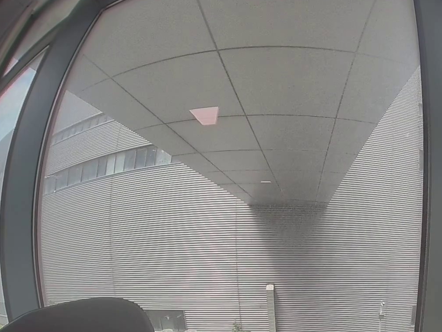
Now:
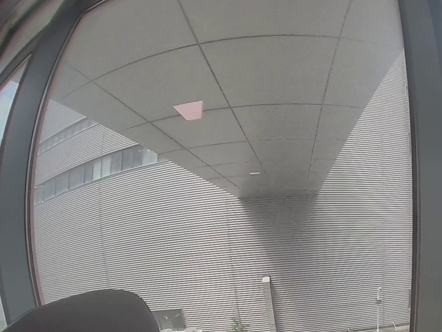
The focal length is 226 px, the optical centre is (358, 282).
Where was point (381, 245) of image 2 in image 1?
[387, 259]
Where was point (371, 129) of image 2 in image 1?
[383, 145]
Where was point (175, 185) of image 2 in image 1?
[186, 187]
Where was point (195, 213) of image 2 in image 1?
[204, 217]
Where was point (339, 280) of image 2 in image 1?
[343, 292]
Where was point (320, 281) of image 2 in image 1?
[324, 293]
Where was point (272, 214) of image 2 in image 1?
[281, 223]
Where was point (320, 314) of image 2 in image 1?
[321, 325]
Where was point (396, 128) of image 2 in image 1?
[408, 144]
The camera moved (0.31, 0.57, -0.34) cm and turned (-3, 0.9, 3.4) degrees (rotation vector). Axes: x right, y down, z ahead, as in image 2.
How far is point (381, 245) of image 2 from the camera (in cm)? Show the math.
Match in image 1: (387, 259)
Lens distortion: small
Corrected for the turn = (387, 259) rotated by (3, -0.9, -3.4) degrees = (382, 245)
Disparity in x = 382 - 381 = 1 px, too small to triangulate
Depth: about 66.6 cm
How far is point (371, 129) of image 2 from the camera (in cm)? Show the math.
Match in image 1: (383, 145)
Lens distortion: too large to triangulate
Depth: about 57.1 cm
